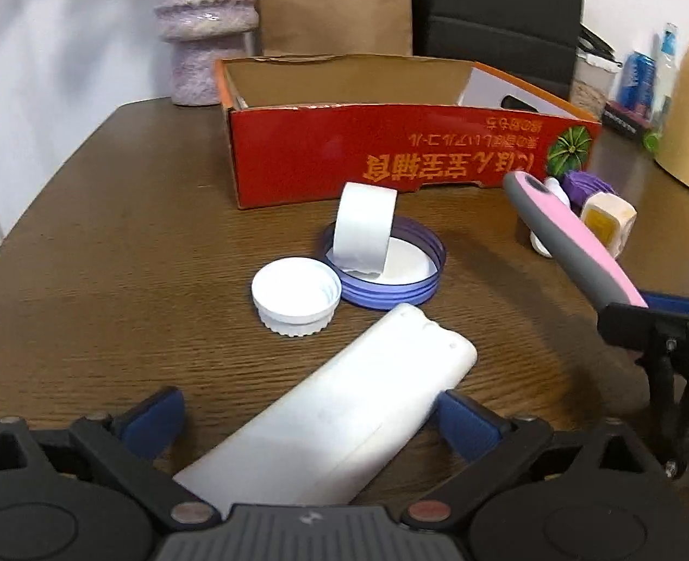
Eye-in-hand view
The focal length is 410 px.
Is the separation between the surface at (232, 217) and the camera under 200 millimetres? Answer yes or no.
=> No.
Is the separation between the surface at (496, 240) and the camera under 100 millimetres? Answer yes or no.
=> No.
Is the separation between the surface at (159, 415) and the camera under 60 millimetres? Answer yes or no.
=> No.
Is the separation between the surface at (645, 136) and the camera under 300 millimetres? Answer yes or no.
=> No.
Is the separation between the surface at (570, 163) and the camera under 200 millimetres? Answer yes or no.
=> No.
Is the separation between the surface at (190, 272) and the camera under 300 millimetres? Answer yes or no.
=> Yes.
